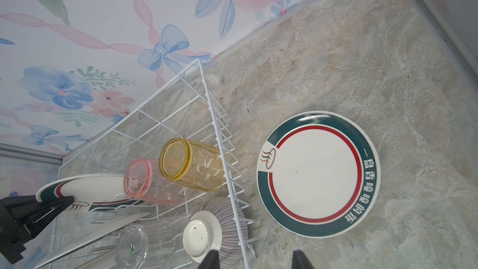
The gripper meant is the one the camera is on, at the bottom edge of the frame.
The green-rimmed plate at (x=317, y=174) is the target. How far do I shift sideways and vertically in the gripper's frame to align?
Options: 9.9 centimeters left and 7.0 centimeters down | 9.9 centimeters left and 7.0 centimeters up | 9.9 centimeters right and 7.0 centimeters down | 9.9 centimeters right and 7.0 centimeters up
9.9 centimeters right and 7.0 centimeters down
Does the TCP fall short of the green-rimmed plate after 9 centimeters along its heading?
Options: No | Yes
Yes
